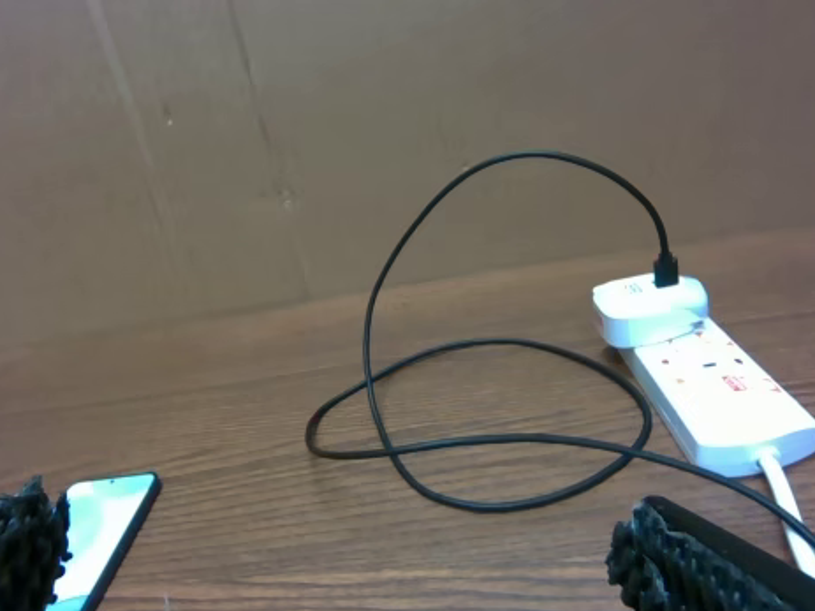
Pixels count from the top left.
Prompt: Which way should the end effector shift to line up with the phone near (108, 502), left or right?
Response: left

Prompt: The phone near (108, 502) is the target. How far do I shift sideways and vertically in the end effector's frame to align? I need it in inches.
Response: left: 6.9 in / down: 8.4 in

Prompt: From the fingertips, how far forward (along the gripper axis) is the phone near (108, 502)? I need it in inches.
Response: 9.2 in

